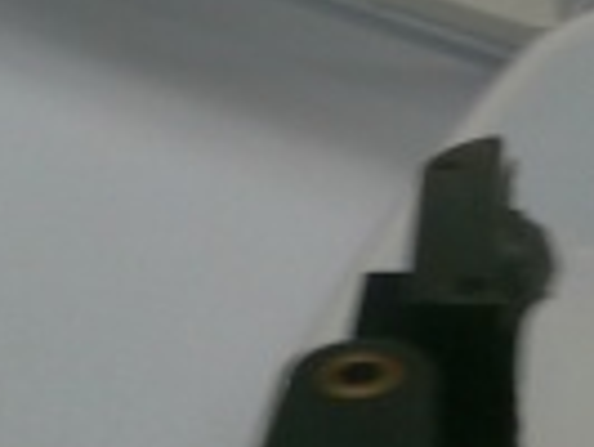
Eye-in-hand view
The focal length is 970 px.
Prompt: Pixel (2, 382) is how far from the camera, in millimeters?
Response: Close to 229 mm.

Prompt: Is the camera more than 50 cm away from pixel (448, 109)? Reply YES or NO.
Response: NO

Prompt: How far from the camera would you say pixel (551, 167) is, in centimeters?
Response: It's about 22.2 cm away.

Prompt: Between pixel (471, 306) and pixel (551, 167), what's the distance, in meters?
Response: Around 0.153 m, point to point.

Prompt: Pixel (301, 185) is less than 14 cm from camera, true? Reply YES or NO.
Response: NO

